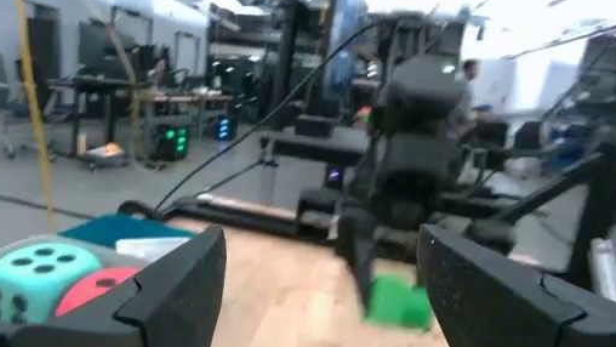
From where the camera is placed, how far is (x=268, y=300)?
1.704 feet

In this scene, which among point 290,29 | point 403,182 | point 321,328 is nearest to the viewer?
point 403,182

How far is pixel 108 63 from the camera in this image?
4160 millimetres

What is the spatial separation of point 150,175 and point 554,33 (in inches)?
184.38

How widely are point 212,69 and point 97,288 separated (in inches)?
218.40

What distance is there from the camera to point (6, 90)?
14.553 feet

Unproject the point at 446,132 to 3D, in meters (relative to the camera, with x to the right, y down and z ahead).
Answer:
(0.115, -0.034, 0.335)

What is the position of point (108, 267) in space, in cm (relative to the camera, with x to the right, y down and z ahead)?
(-21.0, 9.9, 39.9)

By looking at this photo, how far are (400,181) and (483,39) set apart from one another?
4.907m

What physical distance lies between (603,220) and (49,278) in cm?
76.0

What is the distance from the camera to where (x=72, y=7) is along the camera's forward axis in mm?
4994

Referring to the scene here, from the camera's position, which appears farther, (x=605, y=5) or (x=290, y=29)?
(x=605, y=5)

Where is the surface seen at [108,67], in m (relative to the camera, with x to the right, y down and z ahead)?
(-2.198, -1.169, 4.162)

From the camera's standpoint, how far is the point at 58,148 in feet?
14.531

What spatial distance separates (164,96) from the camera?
4.722m

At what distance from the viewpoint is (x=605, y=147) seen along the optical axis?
24.93 inches

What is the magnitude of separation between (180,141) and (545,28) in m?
4.445

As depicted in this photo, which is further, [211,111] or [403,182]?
[211,111]

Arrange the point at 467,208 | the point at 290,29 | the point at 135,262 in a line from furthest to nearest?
the point at 290,29
the point at 467,208
the point at 135,262

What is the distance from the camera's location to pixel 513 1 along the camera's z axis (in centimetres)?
445.1

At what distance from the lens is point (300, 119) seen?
1.224 metres

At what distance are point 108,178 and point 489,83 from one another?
431.1cm

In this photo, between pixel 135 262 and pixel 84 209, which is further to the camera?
pixel 84 209
